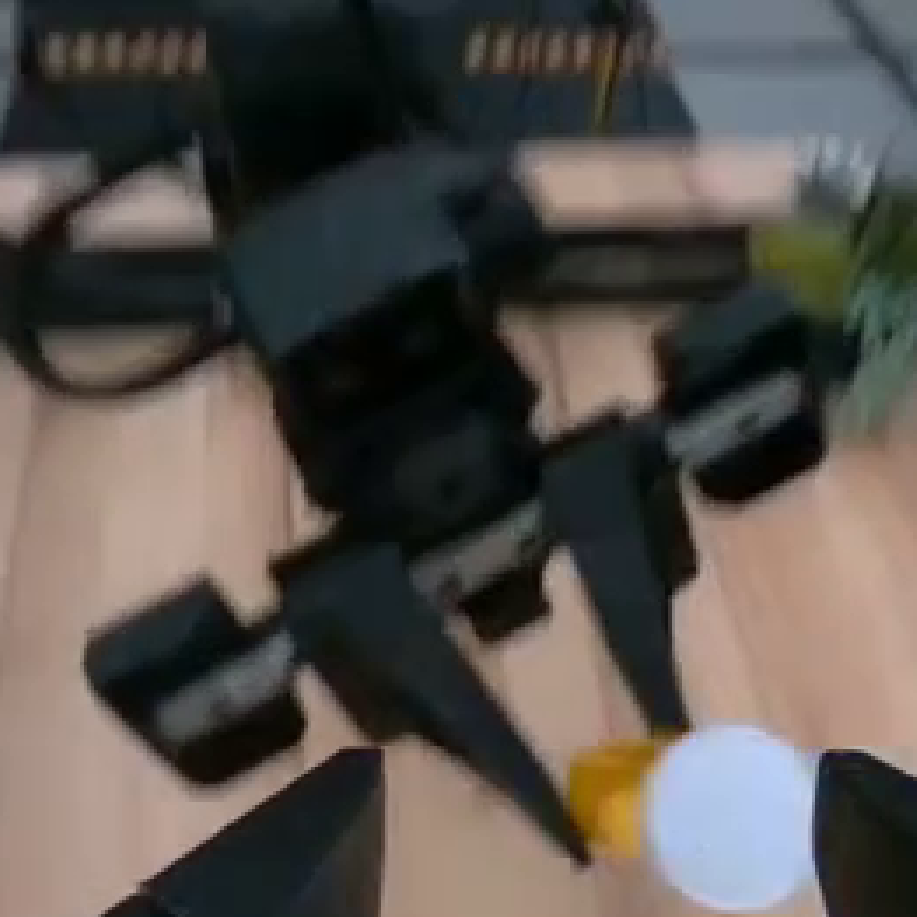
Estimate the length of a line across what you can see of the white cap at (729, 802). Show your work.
Physical span ≈ 2.5 cm
Opposite edges: (729, 726), (729, 911)
Span in pixels = 911 - 726 = 185 px
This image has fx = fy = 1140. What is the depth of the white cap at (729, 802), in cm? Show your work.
Distance from the camera = focal length · physical span / span in pixels = 1140 · 2.5 / 185 = 15.4 cm
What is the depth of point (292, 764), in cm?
48.8
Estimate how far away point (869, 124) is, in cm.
262.2
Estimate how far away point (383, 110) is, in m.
0.264
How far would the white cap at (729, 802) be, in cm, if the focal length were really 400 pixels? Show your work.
Distance from the camera = focal length · physical span / span in pixels = 400 · 2.5 / 185 = 5.4 cm
